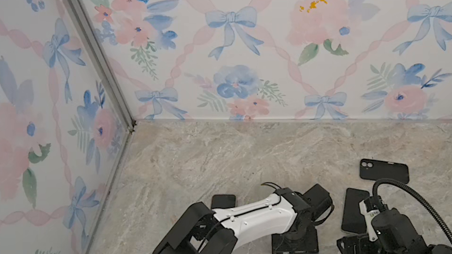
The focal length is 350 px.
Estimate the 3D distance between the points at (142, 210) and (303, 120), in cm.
60.9
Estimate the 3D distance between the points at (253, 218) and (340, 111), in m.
0.763
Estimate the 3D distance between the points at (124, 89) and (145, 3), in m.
0.331
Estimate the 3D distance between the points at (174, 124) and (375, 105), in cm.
70.3
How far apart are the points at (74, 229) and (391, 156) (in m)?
0.962
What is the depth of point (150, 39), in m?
1.021
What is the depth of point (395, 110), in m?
1.241
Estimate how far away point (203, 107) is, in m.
1.223
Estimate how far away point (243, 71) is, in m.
1.113
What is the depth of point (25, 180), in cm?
74.1
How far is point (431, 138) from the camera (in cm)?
119.7
